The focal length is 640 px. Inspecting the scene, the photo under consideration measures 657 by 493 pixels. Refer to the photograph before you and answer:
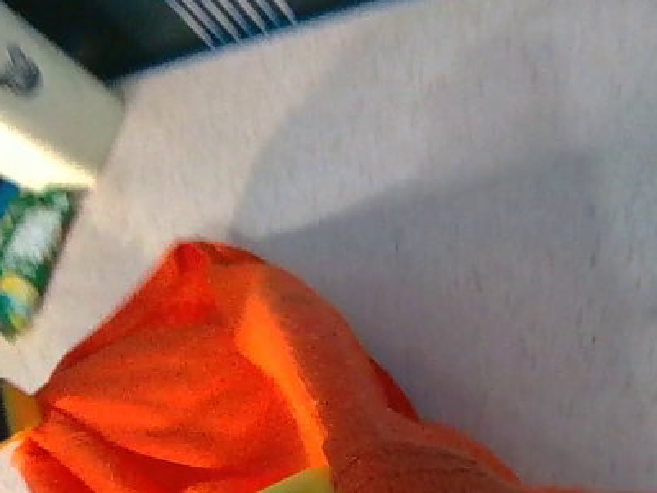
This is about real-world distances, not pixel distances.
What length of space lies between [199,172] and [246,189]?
0.07m

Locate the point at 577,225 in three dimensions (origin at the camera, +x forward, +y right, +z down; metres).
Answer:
(0.378, 0.149, -0.013)

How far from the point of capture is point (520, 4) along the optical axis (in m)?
0.47

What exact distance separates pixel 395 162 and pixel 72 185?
0.40 metres

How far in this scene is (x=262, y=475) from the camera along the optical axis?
35.1 cm

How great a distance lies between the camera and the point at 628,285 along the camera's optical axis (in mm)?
347

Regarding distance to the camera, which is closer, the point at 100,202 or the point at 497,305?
the point at 497,305

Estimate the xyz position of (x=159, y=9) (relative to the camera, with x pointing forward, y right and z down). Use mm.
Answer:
(662, -171, -241)

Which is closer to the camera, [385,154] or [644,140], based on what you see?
[644,140]

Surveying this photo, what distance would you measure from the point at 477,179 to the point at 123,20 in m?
0.45

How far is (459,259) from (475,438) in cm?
11.4

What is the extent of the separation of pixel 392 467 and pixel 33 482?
375mm

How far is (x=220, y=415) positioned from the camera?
1.248 ft

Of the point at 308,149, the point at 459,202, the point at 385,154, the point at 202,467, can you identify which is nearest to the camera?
the point at 202,467

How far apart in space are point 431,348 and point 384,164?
15.2 centimetres

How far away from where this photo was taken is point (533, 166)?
0.41 m

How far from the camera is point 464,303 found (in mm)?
397

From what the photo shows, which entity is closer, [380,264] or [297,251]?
[380,264]

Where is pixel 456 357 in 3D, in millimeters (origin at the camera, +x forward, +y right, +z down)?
(386, 78, 68)

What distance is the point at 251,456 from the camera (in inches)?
14.20

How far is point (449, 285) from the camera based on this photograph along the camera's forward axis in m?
0.41

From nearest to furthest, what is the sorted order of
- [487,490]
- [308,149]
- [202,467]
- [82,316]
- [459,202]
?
[487,490]
[202,467]
[459,202]
[308,149]
[82,316]

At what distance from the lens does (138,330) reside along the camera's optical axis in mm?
452
